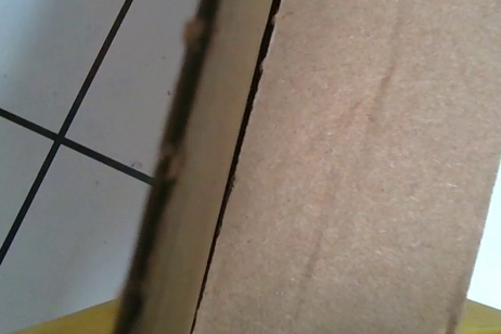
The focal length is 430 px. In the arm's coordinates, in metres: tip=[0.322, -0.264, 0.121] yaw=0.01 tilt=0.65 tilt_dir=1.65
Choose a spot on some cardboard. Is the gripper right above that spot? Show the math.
Cardboard: at (359, 172)
Spot straight below the gripper: (280, 307)
Offset right in the picture ≈ 0.014 m
Offset up in the picture ≈ 0.025 m
Picture right, in the arm's axes = (cos(yaw), sin(yaw)) = (cos(0.01), sin(0.01)) = (1.000, 0.010)
Picture up, in the arm's axes = (-sin(yaw), cos(yaw)) = (-0.010, 1.000)
Move = offset right × picture right + offset up × picture up = 0.014 × (1.000, 0.010) + 0.025 × (-0.010, 1.000) = (0.014, 0.025) m
New position = tip + move = (0.322, -0.264) + (0.014, 0.025) = (0.336, -0.239) m
Distance to move = √(0.014² + 0.025²) = 0.029 m
Lined up (within 0.02 m)? 0.029 ≥ 0.02, so no
